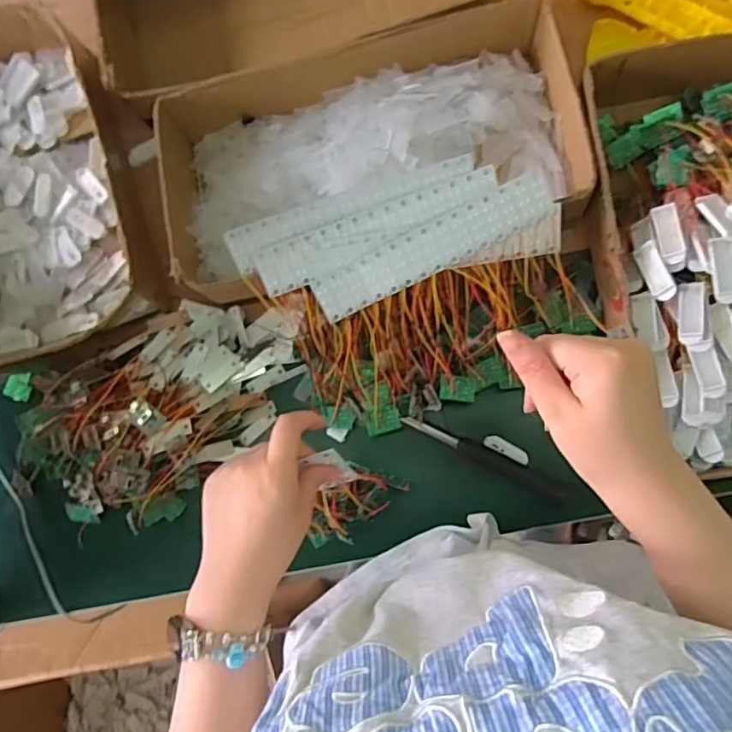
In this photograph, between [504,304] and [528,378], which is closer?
[528,378]

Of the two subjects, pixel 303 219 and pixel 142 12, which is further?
pixel 142 12

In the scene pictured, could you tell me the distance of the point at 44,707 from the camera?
3.618ft

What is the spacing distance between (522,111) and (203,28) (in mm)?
407

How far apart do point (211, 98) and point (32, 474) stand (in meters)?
0.460

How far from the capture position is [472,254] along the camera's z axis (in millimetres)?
576

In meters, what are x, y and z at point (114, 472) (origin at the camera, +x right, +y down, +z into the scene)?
(-0.263, 0.114, 0.608)

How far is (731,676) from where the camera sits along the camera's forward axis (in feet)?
0.687

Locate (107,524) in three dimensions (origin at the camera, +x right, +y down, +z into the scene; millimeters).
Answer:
(-296, 183, 660)

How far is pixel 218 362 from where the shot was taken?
64.7cm

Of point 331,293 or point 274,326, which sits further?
point 274,326

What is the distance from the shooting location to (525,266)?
22.85 inches

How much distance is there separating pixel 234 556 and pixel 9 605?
0.493 meters

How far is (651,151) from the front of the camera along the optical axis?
0.607 metres

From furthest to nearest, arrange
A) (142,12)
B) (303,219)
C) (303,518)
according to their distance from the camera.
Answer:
(142,12) > (303,219) > (303,518)

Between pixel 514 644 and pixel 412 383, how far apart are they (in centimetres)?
38.4

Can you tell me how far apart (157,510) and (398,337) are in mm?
329

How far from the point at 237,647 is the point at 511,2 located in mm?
649

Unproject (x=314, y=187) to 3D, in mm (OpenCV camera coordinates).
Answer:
(-54, -187, 649)

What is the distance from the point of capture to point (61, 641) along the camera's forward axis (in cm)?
97.9

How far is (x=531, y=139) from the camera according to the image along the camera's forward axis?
63.9 cm

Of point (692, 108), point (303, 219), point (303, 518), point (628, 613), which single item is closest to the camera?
point (628, 613)

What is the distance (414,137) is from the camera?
2.114 feet
